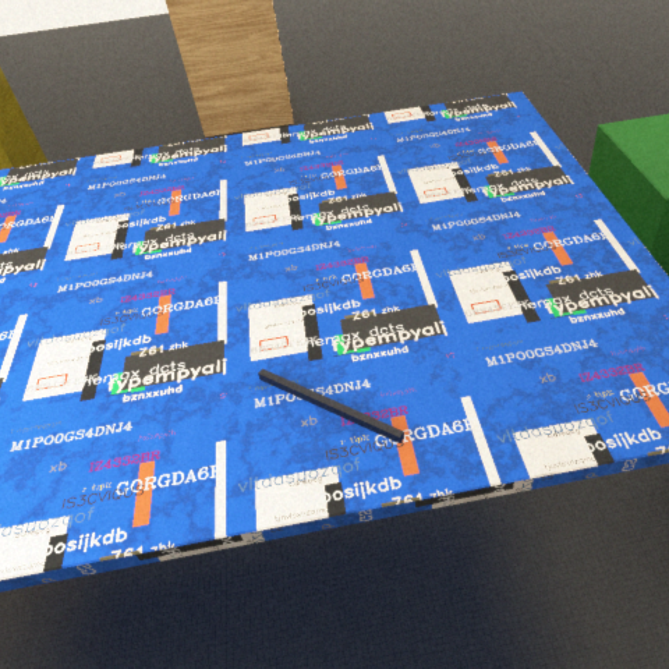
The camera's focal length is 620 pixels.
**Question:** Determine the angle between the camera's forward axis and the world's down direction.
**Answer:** 45 degrees.

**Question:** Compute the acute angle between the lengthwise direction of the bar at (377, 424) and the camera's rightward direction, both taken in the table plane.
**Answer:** 34 degrees.

